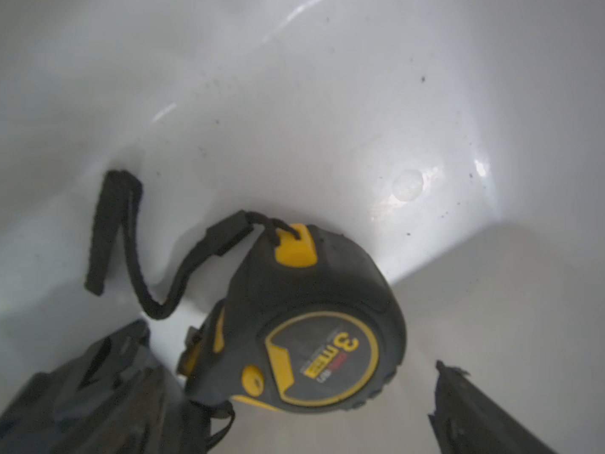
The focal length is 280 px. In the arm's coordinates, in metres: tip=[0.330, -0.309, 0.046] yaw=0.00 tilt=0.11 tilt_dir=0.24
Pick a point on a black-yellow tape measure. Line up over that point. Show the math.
Black-yellow tape measure: pixel (312, 332)
Going straight down, the gripper lands at: (289, 376)
Error right in the picture: about 0.007 m
Error up in the picture: about 0.022 m
Picture right, in the arm's axes = (cos(yaw), sin(yaw)) = (cos(0.00), sin(0.00)) = (1.000, 0.000)
Picture up, in the arm's axes = (-sin(yaw), cos(yaw)) = (0.000, 1.000)
Move = error right * picture right + error up * picture up = 0.007 * (1.000, 0.000) + 0.022 * (0.000, 1.000) = (0.007, 0.022) m
Goal = tip + move = (0.330, -0.309) + (0.007, 0.022) = (0.337, -0.287) m
Length of the move = sqrt(0.007^2 + 0.022^2) = 0.023 m
Lined up before the move (within 0.02 m)? 0.023 >= 0.02, so no
